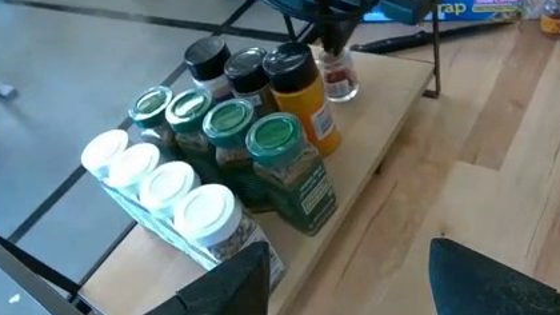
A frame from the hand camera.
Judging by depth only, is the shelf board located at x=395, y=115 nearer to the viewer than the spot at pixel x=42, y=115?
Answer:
yes
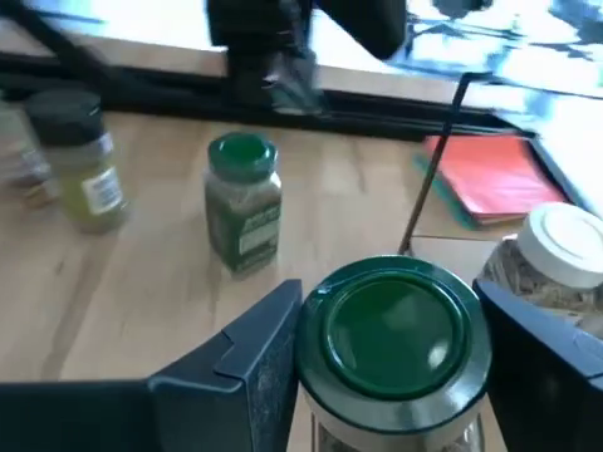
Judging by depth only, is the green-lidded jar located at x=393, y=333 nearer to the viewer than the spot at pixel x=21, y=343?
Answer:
yes
